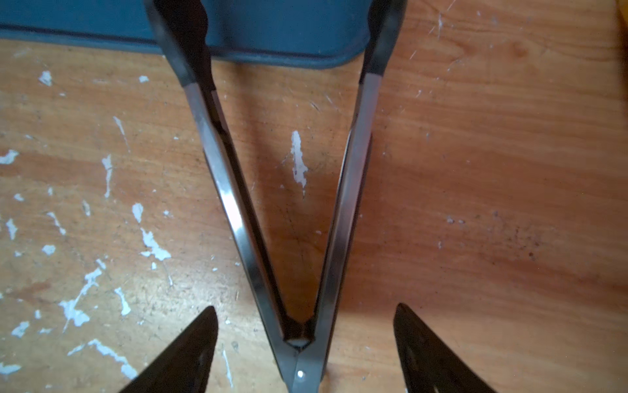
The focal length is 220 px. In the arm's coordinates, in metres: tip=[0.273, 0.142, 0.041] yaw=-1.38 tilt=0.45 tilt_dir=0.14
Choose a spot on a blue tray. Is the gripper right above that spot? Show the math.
Blue tray: pixel (310, 34)
Spot straight below the gripper: (307, 286)
Offset right in the picture ≈ 0.000 m
Offset up in the picture ≈ 0.128 m
Picture right, in the arm's axes = (cos(yaw), sin(yaw)) = (cos(-1.38), sin(-1.38)) = (0.190, -0.982)
Picture up, in the arm's axes = (-sin(yaw), cos(yaw)) = (0.982, 0.190)
Move = offset right × picture right + offset up × picture up = 0.000 × (0.190, -0.982) + 0.128 × (0.982, 0.190) = (0.126, 0.024) m
Goal = tip + move = (0.273, 0.142) + (0.126, 0.024) = (0.399, 0.166) m
Distance to move = √(0.126² + 0.024²) = 0.128 m
Lined up (within 0.02 m)? 0.128 ≥ 0.02, so no
